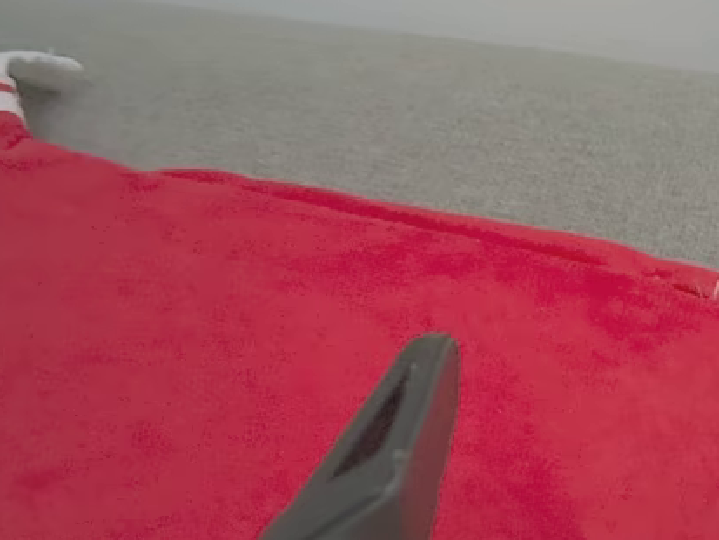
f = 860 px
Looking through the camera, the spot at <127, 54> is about 39.0 centimetres away.
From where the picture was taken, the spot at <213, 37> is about 39.8 centimetres away.
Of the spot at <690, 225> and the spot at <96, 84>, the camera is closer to the spot at <690, 225>.
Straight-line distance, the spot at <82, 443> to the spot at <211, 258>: 6.3 centimetres.
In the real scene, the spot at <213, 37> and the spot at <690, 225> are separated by 23.9 centimetres, point to point.
